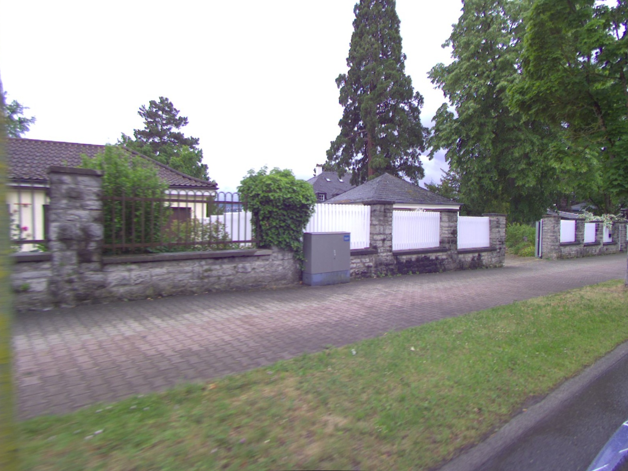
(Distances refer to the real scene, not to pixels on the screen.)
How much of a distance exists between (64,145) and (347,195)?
576 inches

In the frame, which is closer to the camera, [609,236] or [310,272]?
[310,272]

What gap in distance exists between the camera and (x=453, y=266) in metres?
12.2

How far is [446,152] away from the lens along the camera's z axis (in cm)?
3186

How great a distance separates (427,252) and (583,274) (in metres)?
5.27

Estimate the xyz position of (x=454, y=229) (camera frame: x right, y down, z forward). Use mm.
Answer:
(4427, -170, 12175)

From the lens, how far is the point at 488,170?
3113 centimetres

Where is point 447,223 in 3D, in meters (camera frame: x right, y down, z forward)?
(4.17, -0.36, 12.07)

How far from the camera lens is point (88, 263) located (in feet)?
19.5

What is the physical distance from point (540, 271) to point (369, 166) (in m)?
25.9

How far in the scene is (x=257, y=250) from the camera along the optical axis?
7.68m

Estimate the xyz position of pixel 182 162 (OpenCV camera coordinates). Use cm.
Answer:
(-1408, -756, 4199)

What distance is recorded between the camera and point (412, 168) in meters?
35.9

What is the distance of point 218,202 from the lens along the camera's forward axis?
291 inches

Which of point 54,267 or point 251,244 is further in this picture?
point 251,244

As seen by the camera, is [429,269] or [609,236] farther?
[609,236]

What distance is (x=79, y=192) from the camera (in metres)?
5.79

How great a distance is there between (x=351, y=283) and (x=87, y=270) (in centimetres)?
495

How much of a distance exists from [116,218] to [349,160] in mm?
35095

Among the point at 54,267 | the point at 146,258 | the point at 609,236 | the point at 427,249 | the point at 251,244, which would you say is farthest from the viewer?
the point at 609,236

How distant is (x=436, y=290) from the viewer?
8.20 m

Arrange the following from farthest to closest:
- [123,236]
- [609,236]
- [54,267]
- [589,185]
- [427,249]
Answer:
[589,185]
[609,236]
[427,249]
[123,236]
[54,267]

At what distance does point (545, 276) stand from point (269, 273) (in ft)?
27.9
